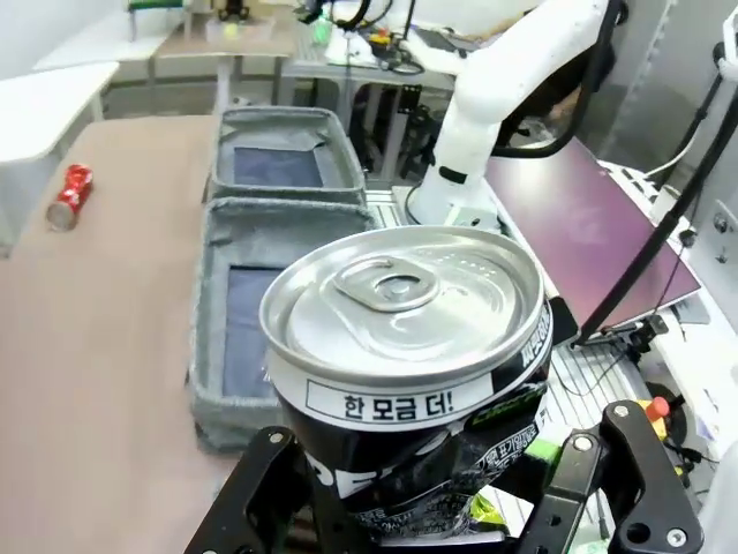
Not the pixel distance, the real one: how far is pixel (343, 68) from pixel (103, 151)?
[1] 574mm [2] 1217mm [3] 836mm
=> 2
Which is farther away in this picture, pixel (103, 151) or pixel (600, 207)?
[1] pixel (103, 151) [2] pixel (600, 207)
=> 2
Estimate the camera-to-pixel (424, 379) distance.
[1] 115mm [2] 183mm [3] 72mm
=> 3
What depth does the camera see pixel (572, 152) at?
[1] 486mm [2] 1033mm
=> 2
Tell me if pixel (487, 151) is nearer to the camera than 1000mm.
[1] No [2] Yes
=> 2
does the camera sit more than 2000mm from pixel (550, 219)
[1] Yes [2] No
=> 2
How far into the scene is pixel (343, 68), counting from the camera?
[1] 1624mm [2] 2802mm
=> 1
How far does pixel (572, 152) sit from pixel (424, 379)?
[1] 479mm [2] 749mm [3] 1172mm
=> 3
